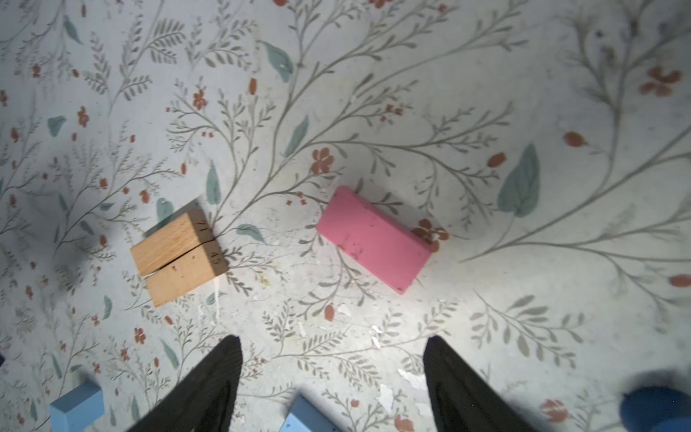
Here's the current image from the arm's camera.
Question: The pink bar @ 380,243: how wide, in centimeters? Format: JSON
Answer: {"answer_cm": 3}

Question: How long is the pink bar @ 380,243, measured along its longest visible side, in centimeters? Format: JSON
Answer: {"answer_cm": 6}

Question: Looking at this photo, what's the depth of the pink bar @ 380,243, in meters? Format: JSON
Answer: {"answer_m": 0.13}

